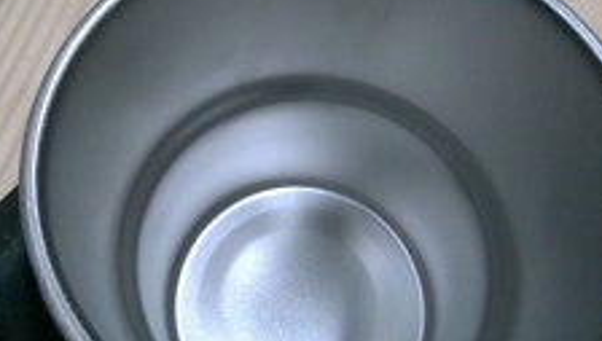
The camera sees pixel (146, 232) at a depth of 9.7 centimeters.
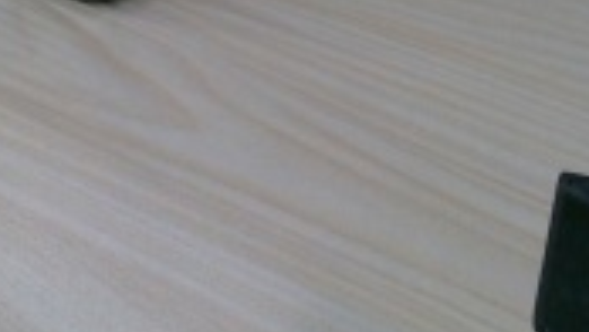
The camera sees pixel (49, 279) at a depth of 15.1 centimeters.
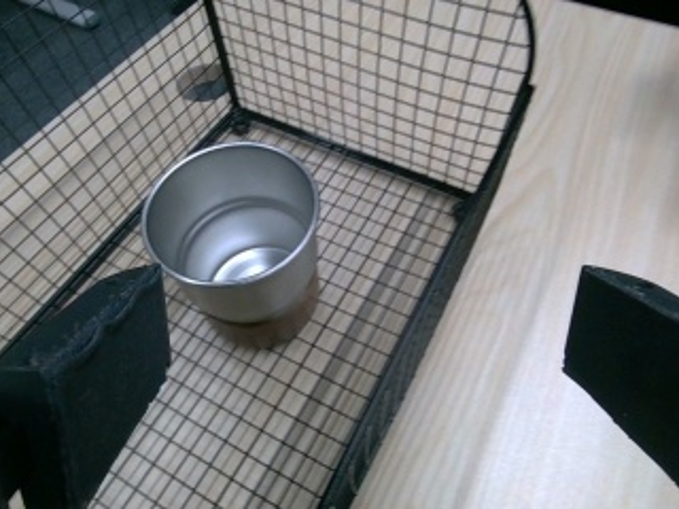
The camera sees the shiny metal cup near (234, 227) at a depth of 26.4 centimeters.
